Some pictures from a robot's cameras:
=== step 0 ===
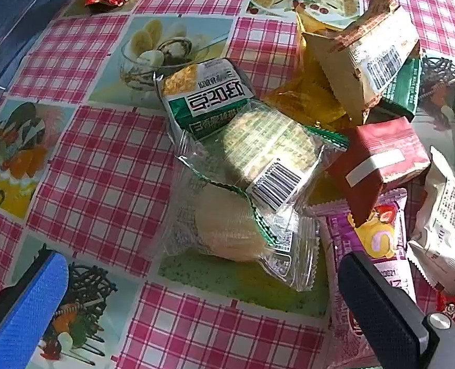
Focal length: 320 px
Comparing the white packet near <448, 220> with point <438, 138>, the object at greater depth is point <438, 138>.
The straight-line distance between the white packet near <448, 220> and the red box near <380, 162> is 0.065 meters.
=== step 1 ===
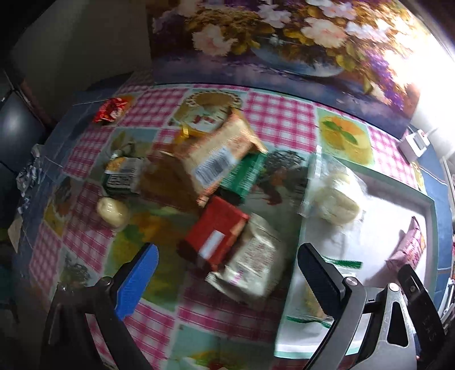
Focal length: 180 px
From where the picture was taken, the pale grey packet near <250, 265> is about 0.154 meters away.
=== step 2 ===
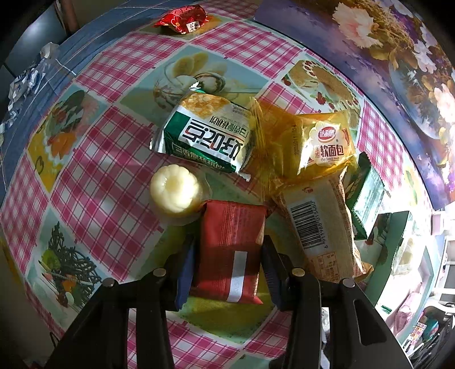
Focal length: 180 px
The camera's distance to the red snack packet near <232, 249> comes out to 0.105 meters.
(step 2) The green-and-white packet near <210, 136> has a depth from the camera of 0.113 meters.
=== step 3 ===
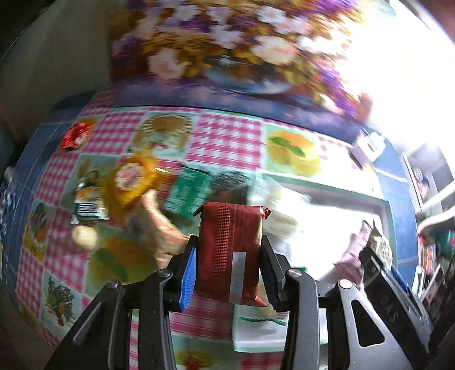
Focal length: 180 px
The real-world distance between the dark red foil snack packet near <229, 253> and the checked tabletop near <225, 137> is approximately 0.239 meters.
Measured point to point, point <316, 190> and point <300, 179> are 0.039 meters apart.
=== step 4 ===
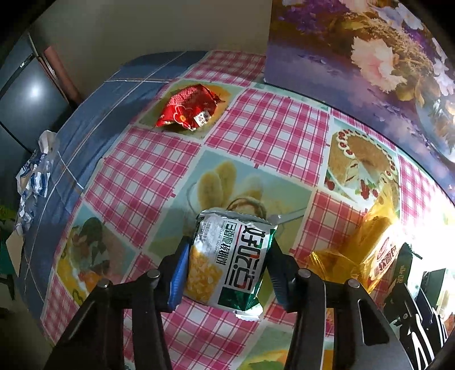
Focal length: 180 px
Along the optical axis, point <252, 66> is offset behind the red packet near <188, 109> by 0.077 meters.
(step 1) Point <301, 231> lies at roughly 0.157 meters from the camera.
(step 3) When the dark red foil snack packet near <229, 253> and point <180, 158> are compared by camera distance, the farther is point <180, 158>.
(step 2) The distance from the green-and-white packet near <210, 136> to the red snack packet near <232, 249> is 0.076 meters.
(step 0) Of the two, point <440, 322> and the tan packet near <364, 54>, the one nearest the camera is point <440, 322>.
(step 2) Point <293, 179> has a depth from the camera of 0.116 meters.
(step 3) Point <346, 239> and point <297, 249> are 0.095 meters apart.
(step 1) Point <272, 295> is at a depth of 0.158 meters.
